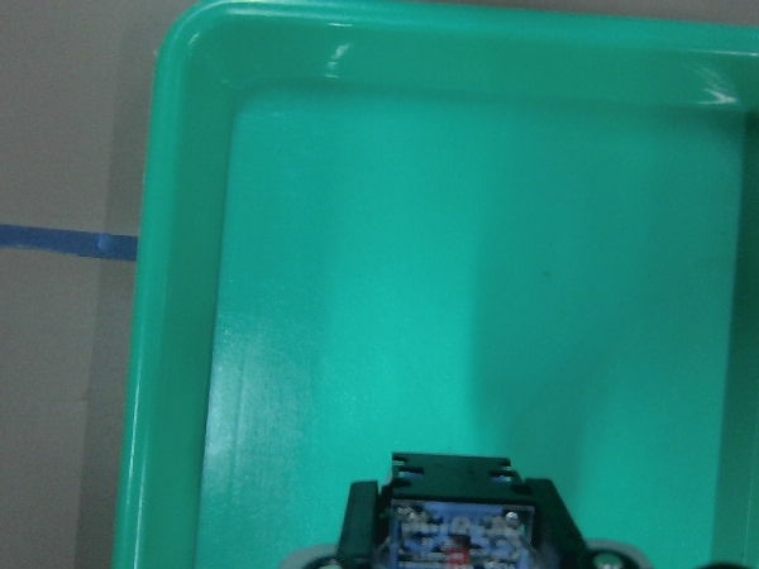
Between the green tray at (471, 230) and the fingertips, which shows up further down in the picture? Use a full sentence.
In the picture, the fingertips appear further down.
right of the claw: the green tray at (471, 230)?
yes
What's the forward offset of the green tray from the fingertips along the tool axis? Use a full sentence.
The green tray lies ahead of the gripper tips, along the gripper axis, by 7.8 cm.
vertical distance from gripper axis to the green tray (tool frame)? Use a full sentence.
Relative to where the jaws point in the wrist view, the green tray is 7.8 cm up.
